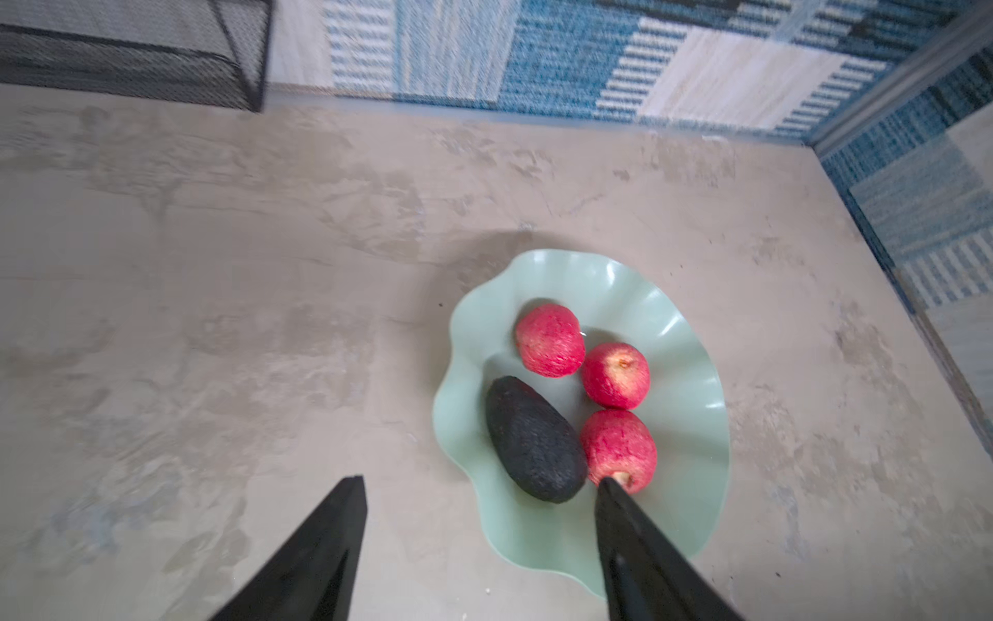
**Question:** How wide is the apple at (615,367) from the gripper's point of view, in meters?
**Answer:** 0.054 meters

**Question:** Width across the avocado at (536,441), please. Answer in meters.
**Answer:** 0.053 meters

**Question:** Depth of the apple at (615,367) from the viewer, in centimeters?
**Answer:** 28.2 centimeters

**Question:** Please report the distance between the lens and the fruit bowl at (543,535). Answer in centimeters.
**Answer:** 22.5 centimeters

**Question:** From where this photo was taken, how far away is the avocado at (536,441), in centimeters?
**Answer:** 24.3 centimeters

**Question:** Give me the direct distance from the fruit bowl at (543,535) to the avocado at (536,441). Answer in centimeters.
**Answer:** 5.4 centimeters

